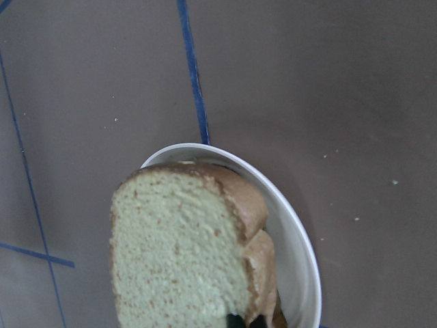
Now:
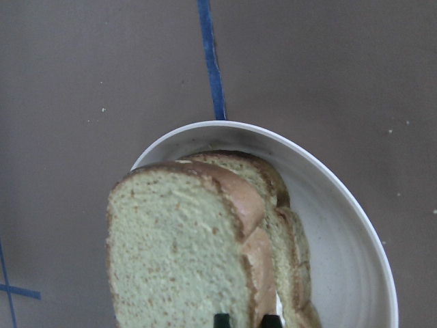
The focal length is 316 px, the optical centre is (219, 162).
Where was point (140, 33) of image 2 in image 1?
[141, 59]
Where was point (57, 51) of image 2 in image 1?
[76, 67]
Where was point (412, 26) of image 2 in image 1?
[340, 77]
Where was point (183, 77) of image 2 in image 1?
[175, 99]
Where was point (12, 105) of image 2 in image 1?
[43, 109]
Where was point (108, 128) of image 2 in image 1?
[120, 135]
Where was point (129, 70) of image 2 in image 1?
[134, 89]
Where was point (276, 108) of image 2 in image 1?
[245, 131]
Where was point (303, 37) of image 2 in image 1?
[263, 77]
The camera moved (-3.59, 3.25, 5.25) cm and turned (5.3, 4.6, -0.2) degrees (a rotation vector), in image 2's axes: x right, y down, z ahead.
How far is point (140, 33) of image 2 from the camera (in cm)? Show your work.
In image 1: (141, 59)
Lens distortion: small
Corrected for the turn = (141, 59) rotated by (-5.3, -4.6, 0.2) degrees = (116, 88)
Parallax in y = 88 - 33 = 55 px
Pixels from centre = 88 - 162 = -74 px
Depth = (focal length * move down - pixels from centre * move ahead) / parallax = (316 * 3.25 - (-74) * 5.25) / 55 = (1027 - (-388.5)) / 55 = 1415.5 / 55 = 25.7 cm
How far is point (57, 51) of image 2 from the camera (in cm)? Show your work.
In image 1: (76, 67)
Lens distortion: small
Corrected for the turn = (76, 67) rotated by (-5.3, -4.6, 0.2) degrees = (48, 94)
Parallax in y = 94 - 51 = 43 px
Pixels from centre = 94 - 162 = -68 px
Depth = (focal length * move down - pixels from centre * move ahead) / parallax = (316 * 3.25 - (-68) * 5.25) / 43 = (1027 - (-357)) / 43 = 1384 / 43 = 32.2 cm
